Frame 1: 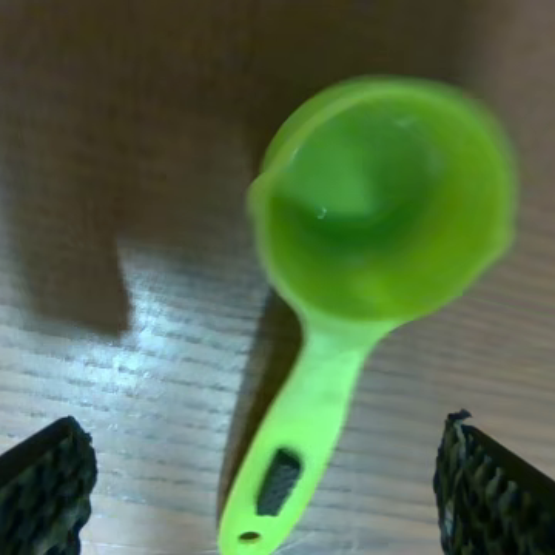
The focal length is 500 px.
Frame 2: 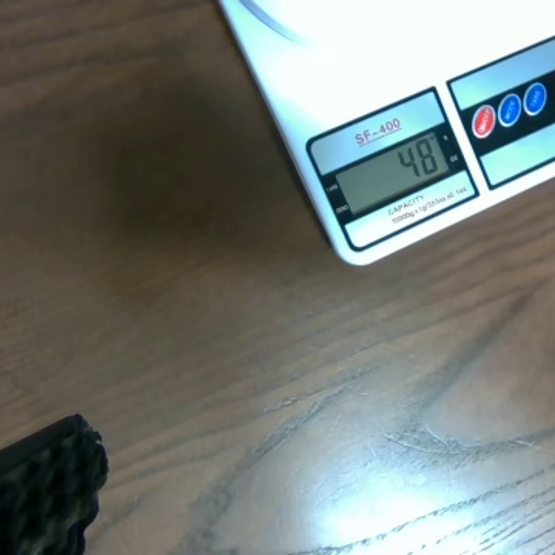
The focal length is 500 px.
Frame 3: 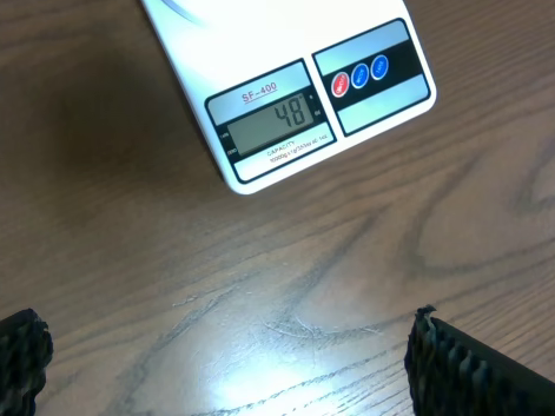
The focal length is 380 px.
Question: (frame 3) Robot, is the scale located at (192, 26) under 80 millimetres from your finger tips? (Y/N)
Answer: N

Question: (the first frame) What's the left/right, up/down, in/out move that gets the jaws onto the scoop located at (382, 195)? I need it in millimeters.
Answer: Expressed in the hand's own frame, the displacement to the scoop located at (382, 195) is 26 millimetres to the right, 40 millimetres up and 37 millimetres forward.

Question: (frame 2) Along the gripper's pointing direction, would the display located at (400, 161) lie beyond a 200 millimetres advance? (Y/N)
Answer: N

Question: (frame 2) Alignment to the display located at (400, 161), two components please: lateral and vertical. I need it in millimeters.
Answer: The in-plane displacement between the gripper axis and the display located at (400, 161) amounts to 27 millimetres to the right and 19 millimetres up.

